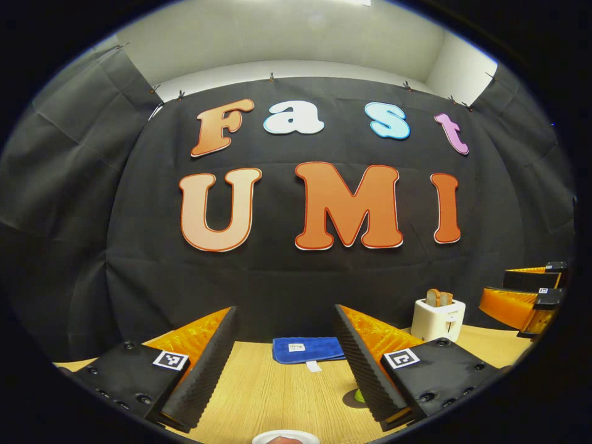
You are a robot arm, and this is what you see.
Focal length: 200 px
[request] Give an estimate of the distance between point (308, 185) and point (398, 284). In cm, please. No need to be exact. Number only.
[reply] 48
[request] Give an estimate of the distance between point (303, 211) and point (224, 196). In cm, please. No need to be exact. Number only.
[reply] 27
[request] Give an estimate of the distance between point (293, 276) and point (328, 279). In cm, please. No need to be exact. Number only.
[reply] 11
